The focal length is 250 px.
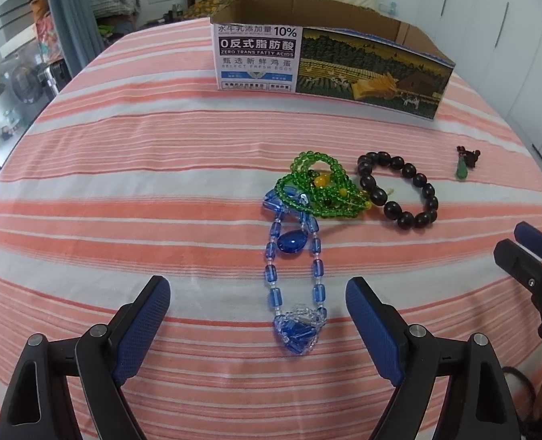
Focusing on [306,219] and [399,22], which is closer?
[306,219]

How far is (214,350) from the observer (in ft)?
0.366

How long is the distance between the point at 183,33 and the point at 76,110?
0.323m

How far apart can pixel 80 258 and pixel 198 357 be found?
10.3 centimetres

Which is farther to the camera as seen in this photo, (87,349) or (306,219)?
(306,219)

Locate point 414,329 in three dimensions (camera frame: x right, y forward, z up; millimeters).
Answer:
(52, 72, -40)

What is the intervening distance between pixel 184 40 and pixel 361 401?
1.851 feet

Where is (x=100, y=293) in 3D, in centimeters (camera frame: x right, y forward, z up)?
(-10.2, 11.9, -4.6)

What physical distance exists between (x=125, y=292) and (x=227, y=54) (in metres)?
0.235

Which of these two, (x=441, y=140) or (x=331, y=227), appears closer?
(x=331, y=227)

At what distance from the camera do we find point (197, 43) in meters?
0.351

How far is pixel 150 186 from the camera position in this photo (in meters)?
0.166

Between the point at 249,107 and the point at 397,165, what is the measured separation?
0.496 ft

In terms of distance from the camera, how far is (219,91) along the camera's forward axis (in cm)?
24.4

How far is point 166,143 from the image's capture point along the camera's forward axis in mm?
192

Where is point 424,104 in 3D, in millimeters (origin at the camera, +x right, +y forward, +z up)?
(191, 237, 139)

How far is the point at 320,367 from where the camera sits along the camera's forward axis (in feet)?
0.362

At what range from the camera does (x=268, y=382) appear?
105 millimetres

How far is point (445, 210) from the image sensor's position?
0.572 ft

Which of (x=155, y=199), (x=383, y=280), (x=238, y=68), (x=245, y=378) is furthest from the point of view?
(x=238, y=68)

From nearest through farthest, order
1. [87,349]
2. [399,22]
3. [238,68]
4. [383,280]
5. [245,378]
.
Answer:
[87,349] < [245,378] < [383,280] < [238,68] < [399,22]

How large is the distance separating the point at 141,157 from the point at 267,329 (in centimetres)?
16.4

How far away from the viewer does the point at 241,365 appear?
109 mm
